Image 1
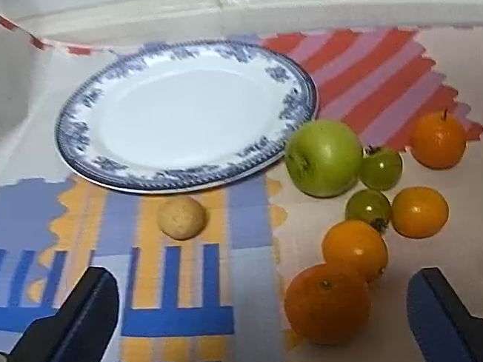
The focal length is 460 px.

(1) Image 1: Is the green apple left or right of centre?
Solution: Right.
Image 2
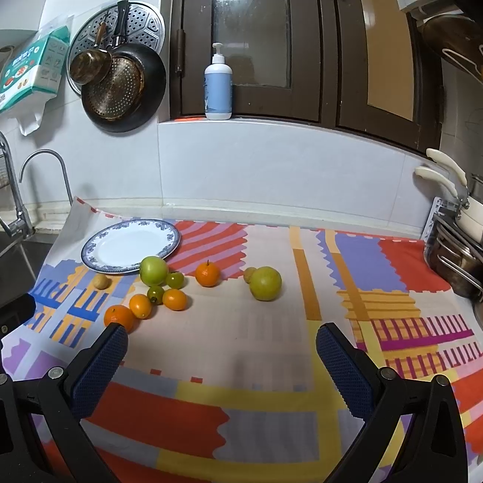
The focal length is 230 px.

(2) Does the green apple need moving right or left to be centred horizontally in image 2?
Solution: Right.
